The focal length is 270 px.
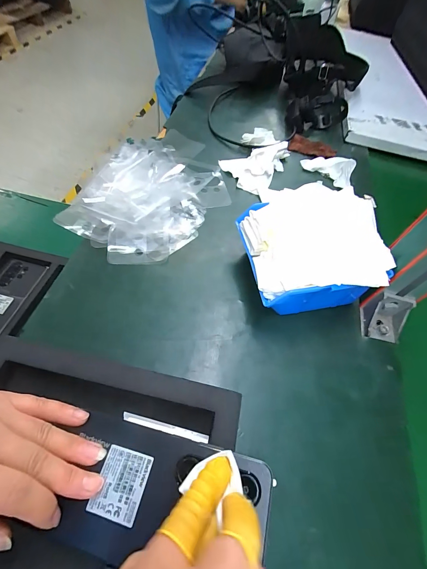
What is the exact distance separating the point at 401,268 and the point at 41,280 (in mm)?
606

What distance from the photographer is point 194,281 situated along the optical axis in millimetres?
323

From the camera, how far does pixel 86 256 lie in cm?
32.5

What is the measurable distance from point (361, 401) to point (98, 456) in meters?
0.240

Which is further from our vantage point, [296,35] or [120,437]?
[296,35]

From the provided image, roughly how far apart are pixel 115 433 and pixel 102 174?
0.337 metres

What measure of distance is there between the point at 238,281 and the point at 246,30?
26.79 inches

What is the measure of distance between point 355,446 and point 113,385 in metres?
0.221

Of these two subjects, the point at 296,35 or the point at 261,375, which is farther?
the point at 296,35

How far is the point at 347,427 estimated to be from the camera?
251mm

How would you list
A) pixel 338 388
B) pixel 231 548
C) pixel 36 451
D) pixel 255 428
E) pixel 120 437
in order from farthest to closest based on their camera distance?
1. pixel 338 388
2. pixel 255 428
3. pixel 120 437
4. pixel 36 451
5. pixel 231 548

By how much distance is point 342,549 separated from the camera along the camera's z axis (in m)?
0.206

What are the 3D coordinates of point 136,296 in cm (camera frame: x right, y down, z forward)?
(-8.9, 1.4, 30.8)

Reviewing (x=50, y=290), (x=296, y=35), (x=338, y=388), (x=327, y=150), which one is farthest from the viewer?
(x=296, y=35)

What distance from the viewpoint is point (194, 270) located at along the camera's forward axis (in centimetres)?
33.2

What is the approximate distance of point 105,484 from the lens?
0.191m

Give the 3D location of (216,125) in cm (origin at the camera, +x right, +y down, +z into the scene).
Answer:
(0.7, -31.3, 52.7)

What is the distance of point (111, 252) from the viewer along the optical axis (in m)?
0.329

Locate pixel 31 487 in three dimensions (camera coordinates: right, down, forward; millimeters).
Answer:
(-111, 124, 165)

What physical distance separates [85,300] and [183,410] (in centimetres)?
16.2

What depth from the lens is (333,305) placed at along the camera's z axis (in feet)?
1.022

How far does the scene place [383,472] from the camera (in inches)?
9.12

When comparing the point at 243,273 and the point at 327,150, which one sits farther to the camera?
the point at 327,150
